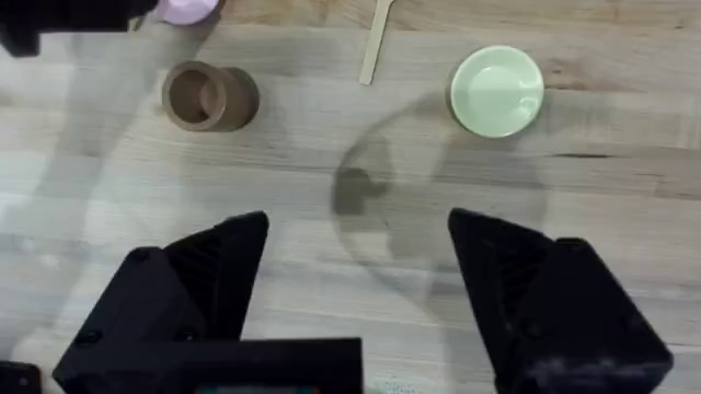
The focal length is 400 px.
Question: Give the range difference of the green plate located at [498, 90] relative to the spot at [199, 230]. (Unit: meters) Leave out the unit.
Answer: -0.056

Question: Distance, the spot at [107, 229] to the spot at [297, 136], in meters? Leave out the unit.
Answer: 0.229

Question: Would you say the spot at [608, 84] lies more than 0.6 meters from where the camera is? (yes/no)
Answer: No

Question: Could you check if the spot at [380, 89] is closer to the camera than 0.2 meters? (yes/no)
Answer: No

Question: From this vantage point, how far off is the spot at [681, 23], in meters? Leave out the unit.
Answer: 0.341

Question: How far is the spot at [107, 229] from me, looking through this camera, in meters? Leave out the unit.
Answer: 0.423

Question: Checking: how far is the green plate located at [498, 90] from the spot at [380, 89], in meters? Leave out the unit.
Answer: 0.106

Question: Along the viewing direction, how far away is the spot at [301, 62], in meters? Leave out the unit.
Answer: 0.378

